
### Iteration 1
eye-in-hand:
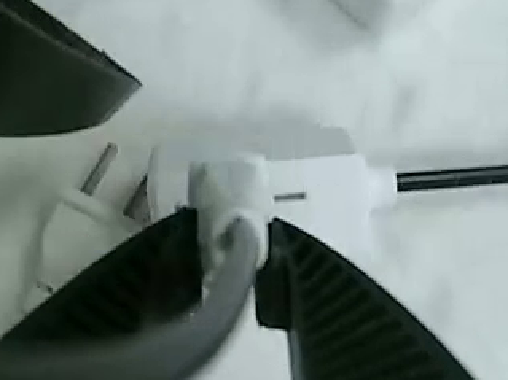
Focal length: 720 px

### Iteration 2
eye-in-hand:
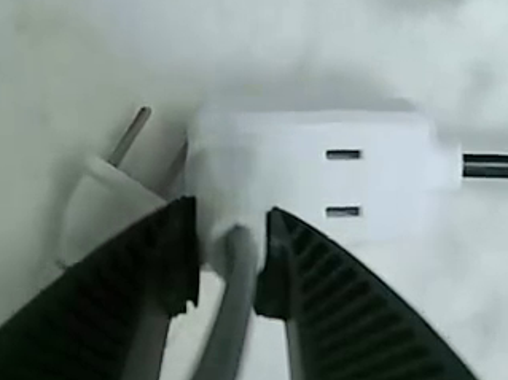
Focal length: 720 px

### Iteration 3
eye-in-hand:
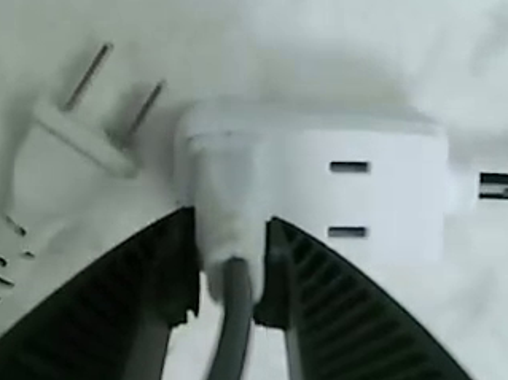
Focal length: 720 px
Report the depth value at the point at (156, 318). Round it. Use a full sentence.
The point at (156, 318) is at a depth of 11 cm.

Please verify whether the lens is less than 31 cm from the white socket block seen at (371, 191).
yes

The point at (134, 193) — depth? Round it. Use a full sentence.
The camera sees the point at (134, 193) at a depth of 15 cm.

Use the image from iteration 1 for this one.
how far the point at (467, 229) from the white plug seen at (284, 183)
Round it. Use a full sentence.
As the crow flies, the point at (467, 229) to the white plug seen at (284, 183) is 5 cm.

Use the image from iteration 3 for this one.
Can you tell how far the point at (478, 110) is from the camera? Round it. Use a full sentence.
Looking through the camera, the point at (478, 110) is about 15 cm away.

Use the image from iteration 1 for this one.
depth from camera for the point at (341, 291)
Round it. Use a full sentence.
The point at (341, 291) sits 11 cm from the camera.

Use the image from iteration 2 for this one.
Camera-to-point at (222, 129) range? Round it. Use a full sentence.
The point at (222, 129) appears at a camera distance of 15 cm.

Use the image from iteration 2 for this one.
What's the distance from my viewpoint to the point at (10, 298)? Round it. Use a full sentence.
The point at (10, 298) appears at a camera distance of 17 cm.

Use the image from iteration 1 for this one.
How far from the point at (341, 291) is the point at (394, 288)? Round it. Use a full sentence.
The actual distance between the point at (394, 288) and the point at (341, 291) is close to 7 cm.

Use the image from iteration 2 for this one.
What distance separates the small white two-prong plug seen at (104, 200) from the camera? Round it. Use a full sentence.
The estimated depth of the small white two-prong plug seen at (104, 200) from the camera is 17 cm.

